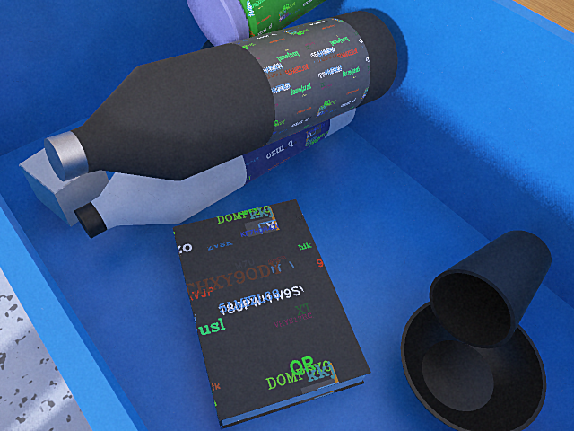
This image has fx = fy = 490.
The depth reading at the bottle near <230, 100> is 34.6 centimetres.
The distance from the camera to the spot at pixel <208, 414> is 39.6 centimetres.
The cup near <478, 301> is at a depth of 42.8 centimetres.
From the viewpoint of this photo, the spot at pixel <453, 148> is 49.2 centimetres away.
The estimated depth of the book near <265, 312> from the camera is 42.1 centimetres.
